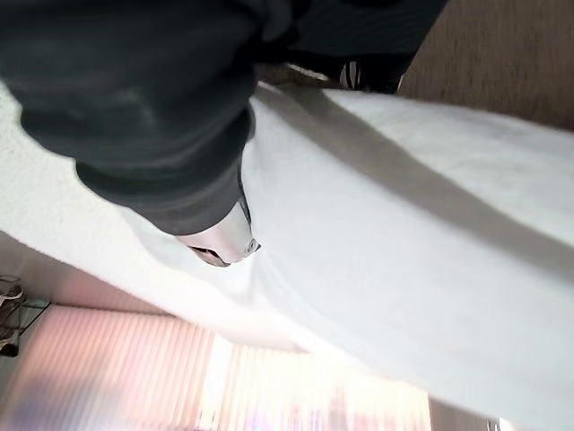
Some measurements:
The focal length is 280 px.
### Find the distance between the spot at pixel (91,13) and the camera.
8.7 centimetres

### How far does the spot at pixel (102,40) lie from the point of view of this shot?
9.2 centimetres

### How far from the camera would you say the spot at pixel (77,115) is?
11.0 centimetres

### What depth would a depth sensor at the camera report for the spot at pixel (75,97)?
10.5 centimetres

### I need to know if the spot at pixel (178,21) is closer than 4.2 centimetres to the camera.
no

### How far away from the viewer does the spot at pixel (55,93) sit?
10.4 centimetres

### Please verify whether the lens is less than 20 centimetres from the spot at pixel (28,98).
yes

